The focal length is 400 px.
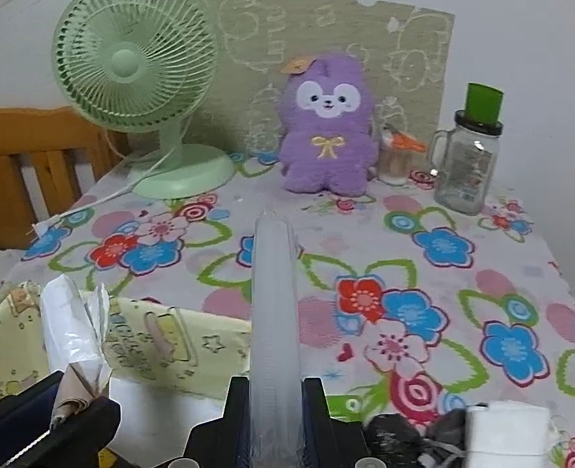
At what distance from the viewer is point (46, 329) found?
0.148 m

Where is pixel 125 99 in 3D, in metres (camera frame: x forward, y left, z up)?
(0.442, 0.193, 0.168)

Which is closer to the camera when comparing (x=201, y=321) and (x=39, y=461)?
(x=39, y=461)

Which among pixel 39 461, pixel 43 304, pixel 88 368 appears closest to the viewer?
pixel 39 461

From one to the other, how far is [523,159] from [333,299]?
0.493 meters

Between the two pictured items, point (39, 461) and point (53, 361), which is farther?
point (53, 361)

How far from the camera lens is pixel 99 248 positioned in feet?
1.504

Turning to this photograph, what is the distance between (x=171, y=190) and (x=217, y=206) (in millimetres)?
76

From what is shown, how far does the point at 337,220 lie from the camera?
0.516 metres

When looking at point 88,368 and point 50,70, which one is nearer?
point 88,368

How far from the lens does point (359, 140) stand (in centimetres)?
55.1

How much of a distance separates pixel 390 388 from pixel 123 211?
422mm

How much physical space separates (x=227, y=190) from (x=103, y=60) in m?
0.258

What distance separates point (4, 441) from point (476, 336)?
1.252ft

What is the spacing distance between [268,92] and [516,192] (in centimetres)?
48.2

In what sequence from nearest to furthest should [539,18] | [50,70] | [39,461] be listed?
[39,461]
[539,18]
[50,70]

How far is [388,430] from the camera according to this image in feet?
0.732

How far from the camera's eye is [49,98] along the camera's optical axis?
2.179 ft

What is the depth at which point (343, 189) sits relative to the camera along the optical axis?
1.847 ft

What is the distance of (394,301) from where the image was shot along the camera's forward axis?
391 millimetres

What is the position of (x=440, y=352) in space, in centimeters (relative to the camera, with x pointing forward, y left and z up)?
(33.5, -14.1, -10.4)

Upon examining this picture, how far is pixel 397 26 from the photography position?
1.820 feet

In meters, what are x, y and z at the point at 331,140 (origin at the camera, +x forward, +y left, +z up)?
(0.543, -0.060, 0.129)
